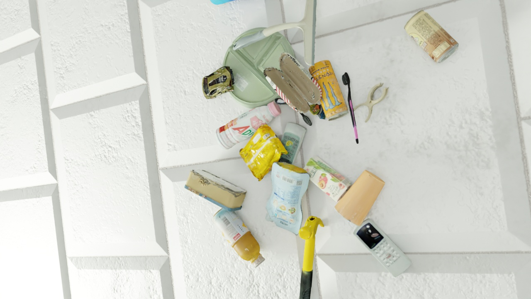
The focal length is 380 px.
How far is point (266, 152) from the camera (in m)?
1.022
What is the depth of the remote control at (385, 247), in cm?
94.0
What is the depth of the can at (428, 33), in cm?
85.8
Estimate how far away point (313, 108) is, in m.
0.985
